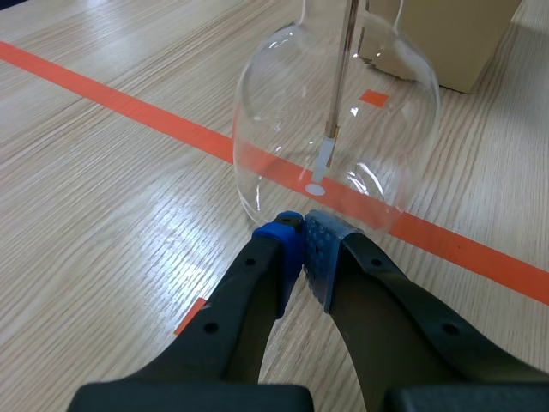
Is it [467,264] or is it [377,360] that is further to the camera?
[467,264]

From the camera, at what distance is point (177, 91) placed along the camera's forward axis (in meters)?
0.263

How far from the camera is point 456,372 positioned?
0.216 feet

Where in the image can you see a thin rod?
(343, 69)

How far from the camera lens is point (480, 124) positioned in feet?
0.819

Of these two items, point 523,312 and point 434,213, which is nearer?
point 523,312

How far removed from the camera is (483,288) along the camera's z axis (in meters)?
0.166

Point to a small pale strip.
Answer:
(323, 164)

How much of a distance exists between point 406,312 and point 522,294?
122 millimetres

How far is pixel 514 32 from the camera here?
1.133 ft

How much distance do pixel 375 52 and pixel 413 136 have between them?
0.098 metres

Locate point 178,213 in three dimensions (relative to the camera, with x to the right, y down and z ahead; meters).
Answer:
(-0.055, 0.001, 0.190)

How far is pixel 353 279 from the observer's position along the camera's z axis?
110mm

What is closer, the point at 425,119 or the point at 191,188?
the point at 191,188

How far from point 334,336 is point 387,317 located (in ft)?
0.210

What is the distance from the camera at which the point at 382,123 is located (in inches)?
9.70

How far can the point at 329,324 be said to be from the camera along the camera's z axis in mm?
153

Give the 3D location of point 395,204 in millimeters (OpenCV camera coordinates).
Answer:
(70, -4, 199)

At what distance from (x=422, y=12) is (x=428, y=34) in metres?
0.017
